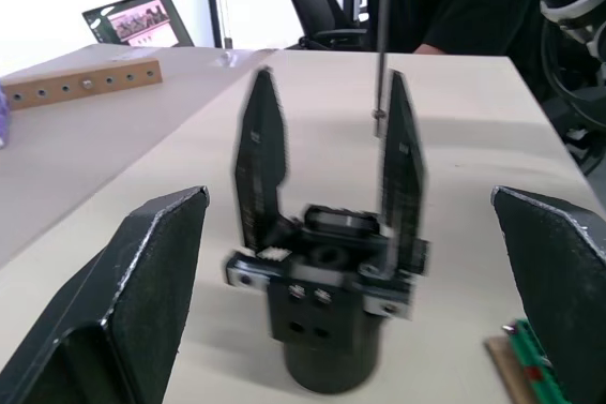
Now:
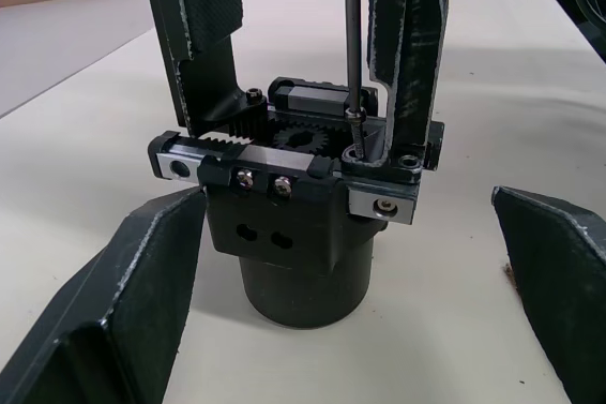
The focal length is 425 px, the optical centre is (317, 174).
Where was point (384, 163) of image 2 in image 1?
[389, 277]
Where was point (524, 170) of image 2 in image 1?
[497, 258]
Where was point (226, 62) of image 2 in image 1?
[276, 203]
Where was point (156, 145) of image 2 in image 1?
[226, 261]
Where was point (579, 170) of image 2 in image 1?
hidden
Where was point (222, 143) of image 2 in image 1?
[276, 261]
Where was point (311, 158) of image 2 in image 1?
[341, 275]
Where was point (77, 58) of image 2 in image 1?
[121, 155]
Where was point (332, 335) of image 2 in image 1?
[352, 399]
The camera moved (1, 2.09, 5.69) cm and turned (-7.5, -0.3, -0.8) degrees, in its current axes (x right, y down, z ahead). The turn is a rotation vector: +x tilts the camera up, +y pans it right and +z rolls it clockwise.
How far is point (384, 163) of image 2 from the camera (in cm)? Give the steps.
Same point in image 1: (389, 277)
Lens distortion: small
Without the rotation = (389, 277) rotated by (7.5, 0.3, 0.8) degrees = (389, 221)
Parallax in y = 221 - 163 = 58 px
Pixels from centre = 221 - 174 = 47 px
Depth = (focal length * move down - pixels from centre * move ahead) / parallax = (425 * 2.09 - 47 * 5.69) / 58 = (888.25 - 267.43) / 58 = 620.82 / 58 = 10.7 cm
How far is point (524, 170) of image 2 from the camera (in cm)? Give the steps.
Same point in image 1: (497, 258)
Lens distortion: small
Without the rotation = (497, 258) rotated by (7.5, 0.3, 0.8) degrees = (496, 204)
Parallax in y = 204 - 170 = 34 px
Pixels from centre = 204 - 174 = 30 px
Depth = (focal length * move down - pixels from centre * move ahead) / parallax = (425 * 2.09 - 30 * 5.69) / 34 = (888.25 - 170.7) / 34 = 717.55 / 34 = 21.1 cm
